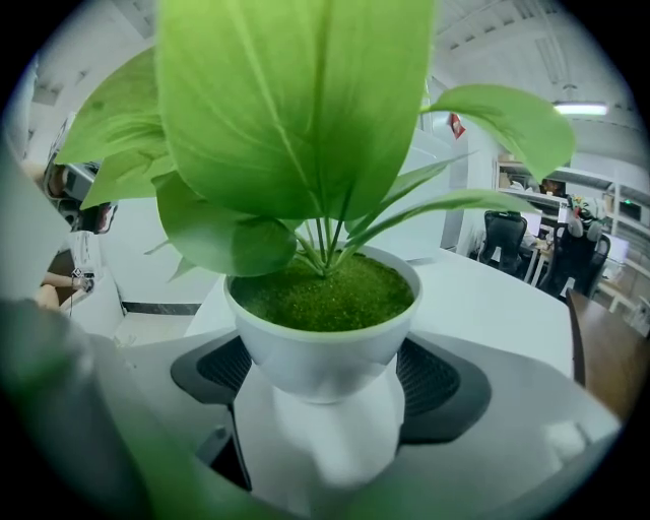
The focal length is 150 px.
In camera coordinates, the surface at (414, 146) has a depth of two hundred one millimetres.
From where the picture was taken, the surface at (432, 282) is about two hundred millimetres away.
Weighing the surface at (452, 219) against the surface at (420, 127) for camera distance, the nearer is the surface at (420, 127).
